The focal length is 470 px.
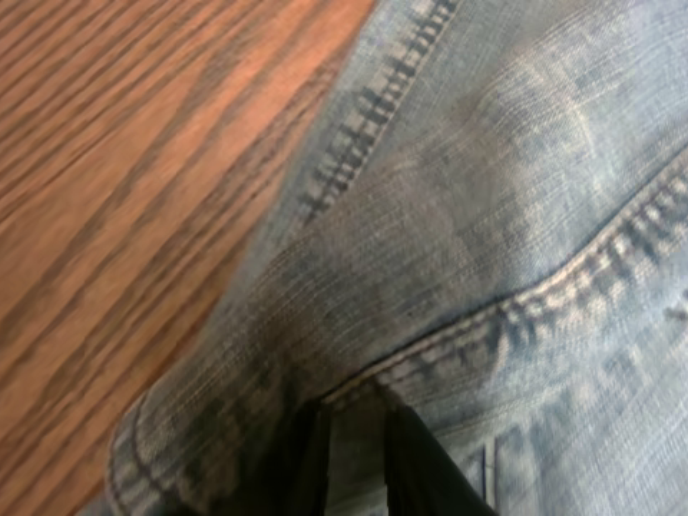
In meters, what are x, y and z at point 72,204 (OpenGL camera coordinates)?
(-0.078, 0.016, -0.137)

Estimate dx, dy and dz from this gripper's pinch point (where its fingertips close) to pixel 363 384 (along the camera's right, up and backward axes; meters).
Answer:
(0.003, -0.001, -0.032)

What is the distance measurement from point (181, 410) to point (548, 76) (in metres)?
0.142

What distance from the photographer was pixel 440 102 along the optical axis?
13.6 cm

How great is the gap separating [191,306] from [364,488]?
2.75 inches

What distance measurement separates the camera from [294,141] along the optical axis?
5.38 inches

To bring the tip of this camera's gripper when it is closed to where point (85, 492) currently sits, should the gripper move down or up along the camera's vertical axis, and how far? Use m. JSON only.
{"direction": "down", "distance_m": 0.033}

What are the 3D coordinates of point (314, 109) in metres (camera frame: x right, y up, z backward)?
(-0.008, 0.043, -0.137)

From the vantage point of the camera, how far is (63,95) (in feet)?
0.451

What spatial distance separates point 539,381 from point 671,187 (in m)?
0.069

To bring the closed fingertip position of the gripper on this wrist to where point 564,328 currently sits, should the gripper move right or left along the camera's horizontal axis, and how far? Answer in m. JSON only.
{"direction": "right", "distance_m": 0.059}

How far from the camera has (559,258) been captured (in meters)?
0.129

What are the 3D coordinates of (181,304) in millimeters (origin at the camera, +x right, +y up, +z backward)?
(-47, -13, -136)

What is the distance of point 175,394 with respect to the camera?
13.3 cm

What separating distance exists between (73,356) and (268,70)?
0.328 ft

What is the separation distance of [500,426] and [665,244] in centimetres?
7.1

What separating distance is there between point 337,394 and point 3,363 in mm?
97

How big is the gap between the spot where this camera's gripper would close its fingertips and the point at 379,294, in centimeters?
4.2

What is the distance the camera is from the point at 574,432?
13.1 cm

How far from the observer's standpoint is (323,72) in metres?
0.137

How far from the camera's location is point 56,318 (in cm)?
13.6

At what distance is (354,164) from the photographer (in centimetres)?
13.6
